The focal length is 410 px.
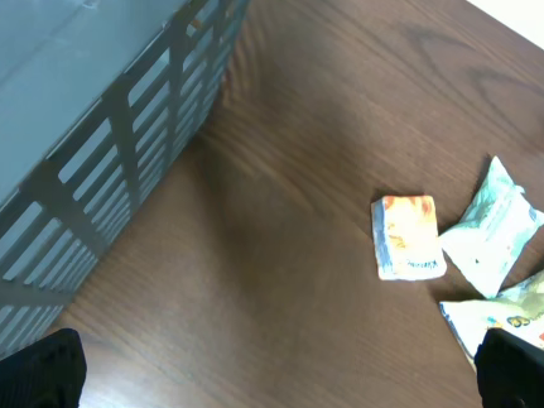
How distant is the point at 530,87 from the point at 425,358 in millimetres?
347

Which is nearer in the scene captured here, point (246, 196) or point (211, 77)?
point (211, 77)

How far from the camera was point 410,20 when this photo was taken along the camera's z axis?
1.550 ft

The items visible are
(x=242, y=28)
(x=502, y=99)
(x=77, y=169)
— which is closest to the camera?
(x=77, y=169)

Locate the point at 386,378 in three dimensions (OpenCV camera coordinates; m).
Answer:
(0.099, 0.150, 0.349)

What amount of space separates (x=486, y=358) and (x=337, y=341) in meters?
0.274

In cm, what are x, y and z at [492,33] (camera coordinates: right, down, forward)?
(27.0, -20.8, 49.5)

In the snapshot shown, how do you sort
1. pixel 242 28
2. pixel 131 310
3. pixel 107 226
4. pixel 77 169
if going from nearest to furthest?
pixel 77 169 → pixel 107 226 → pixel 131 310 → pixel 242 28

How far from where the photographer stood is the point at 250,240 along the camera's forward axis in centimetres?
35.9

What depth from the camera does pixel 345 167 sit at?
39.9cm

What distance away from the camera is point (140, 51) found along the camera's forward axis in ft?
0.300

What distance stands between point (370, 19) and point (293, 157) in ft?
0.653

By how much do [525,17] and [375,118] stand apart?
0.821 ft

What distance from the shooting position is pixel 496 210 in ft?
1.234

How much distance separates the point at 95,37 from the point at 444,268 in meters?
0.342

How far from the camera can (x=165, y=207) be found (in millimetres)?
353

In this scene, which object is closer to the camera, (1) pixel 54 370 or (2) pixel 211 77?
(1) pixel 54 370

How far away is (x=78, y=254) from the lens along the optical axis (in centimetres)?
22.0

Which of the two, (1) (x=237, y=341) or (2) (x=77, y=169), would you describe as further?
(1) (x=237, y=341)

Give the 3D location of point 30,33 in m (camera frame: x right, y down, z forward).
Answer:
(-0.204, -0.144, 0.347)

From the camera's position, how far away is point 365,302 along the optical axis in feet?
1.196

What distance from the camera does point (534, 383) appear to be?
0.072 meters

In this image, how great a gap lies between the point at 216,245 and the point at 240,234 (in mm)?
23
